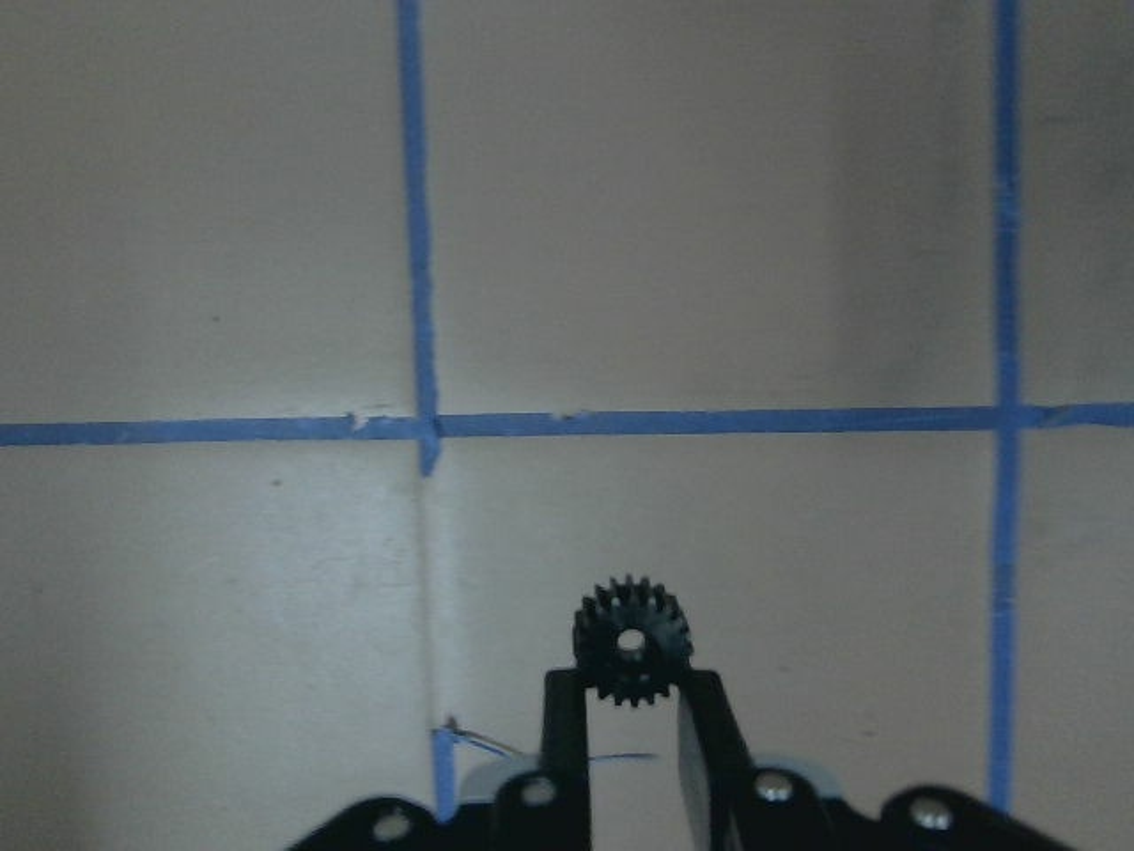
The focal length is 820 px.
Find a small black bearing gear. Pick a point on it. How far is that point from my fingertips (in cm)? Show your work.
Where the fingertips would meet: at (631, 722), depth ~ 16.0 cm
Small black bearing gear: at (631, 630), depth ~ 15.3 cm
Ahead = object depth - fingertip depth = 15.3 - 16.0 = -0.7 cm
Right of the fingertips ~ 0.0 cm
Down from the fingertips ~ -2.0 cm
Straight-line distance = sqrt(ahead**2 + right**2 + down**2) = sqrt((-0.7)**2 + 0.0**2 + (-2.0)**2) = 2.1 cm
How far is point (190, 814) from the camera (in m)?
0.392
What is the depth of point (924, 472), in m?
0.353
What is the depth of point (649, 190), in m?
0.348
